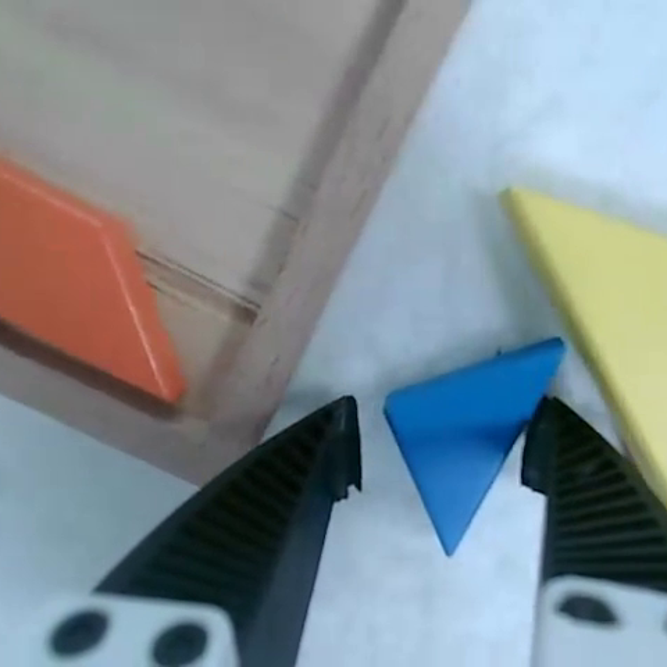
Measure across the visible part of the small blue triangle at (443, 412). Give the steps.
True size ≈ 2.5 cm
Opposite edges: (402, 388), (511, 451)
Apparent size = √((511 − 402)² + (451 − 388)²) = 126 px
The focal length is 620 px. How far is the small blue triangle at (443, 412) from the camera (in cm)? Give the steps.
Depth = focal length × true size / apparent size = 620 × 2.5 / 126 = 12.3 cm
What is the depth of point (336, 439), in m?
0.116
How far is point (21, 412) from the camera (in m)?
0.140
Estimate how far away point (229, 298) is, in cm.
12.4
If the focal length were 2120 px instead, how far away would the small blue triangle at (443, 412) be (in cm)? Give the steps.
Depth = focal length × true size / apparent size = 2120 × 2.5 / 126 = 42.1 cm
